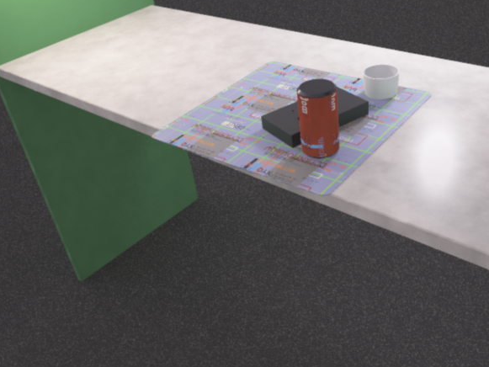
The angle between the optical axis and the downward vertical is 56 deg.
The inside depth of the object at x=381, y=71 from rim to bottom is 3.8 centimetres.
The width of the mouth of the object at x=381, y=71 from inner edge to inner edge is 6.8 centimetres.
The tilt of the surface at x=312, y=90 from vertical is 89 deg.
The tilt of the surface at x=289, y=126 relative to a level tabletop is 1 deg.
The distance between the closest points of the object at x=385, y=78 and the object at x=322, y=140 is 17.5 centimetres.
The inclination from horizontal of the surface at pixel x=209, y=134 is 0 deg.
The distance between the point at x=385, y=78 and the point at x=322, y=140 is 24.1 centimetres.
